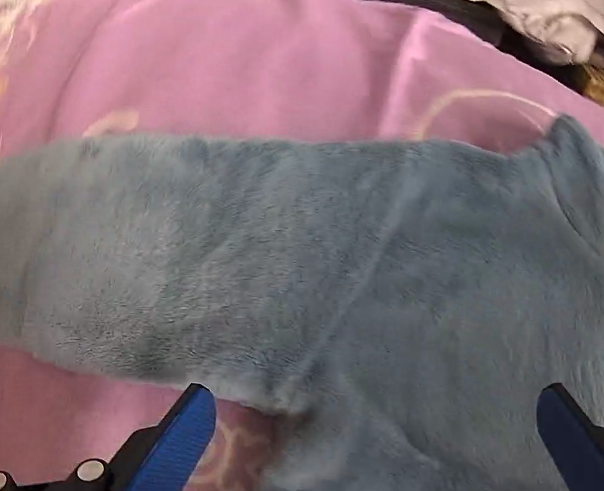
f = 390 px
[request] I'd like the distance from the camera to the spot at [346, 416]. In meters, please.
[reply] 0.129 meters
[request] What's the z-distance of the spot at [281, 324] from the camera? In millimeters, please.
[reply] 150 millimeters
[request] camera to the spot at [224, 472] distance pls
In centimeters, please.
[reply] 12.9 centimeters
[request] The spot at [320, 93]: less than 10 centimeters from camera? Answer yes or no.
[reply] no
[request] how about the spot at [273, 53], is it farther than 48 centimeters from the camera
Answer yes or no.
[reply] no
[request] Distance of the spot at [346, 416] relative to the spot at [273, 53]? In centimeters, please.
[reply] 25.0 centimeters
